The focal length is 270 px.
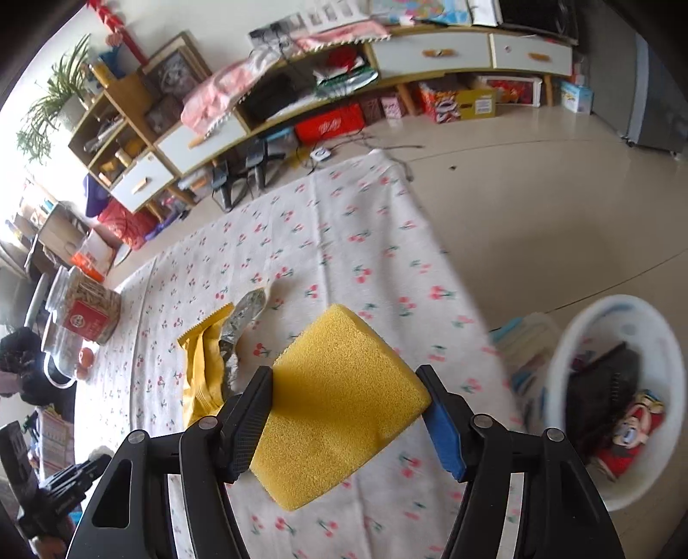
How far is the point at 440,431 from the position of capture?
0.256 ft

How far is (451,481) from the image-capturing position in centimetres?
13.5

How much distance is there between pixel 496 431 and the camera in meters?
0.065

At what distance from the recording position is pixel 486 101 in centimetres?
70.5

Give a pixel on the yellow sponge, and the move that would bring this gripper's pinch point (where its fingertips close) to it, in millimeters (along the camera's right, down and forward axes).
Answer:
[339, 400], offset (-3, 1, -31)

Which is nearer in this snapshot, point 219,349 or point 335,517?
point 335,517

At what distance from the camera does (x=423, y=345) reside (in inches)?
7.24

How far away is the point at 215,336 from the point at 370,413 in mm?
179

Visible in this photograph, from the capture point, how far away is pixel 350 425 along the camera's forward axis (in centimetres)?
9.3

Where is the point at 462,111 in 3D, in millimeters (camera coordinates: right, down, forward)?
(452, -742, 754)

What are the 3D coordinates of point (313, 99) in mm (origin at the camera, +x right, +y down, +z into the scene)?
(-121, -756, 769)

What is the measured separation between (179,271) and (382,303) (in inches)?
11.57

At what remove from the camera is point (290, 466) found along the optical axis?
92 millimetres

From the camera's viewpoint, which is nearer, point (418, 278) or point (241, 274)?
point (418, 278)

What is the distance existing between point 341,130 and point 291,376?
3.692 ft

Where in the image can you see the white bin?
(576, 344)

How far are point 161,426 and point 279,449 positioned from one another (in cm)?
23.5

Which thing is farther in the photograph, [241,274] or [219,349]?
[241,274]

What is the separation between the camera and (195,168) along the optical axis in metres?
0.915
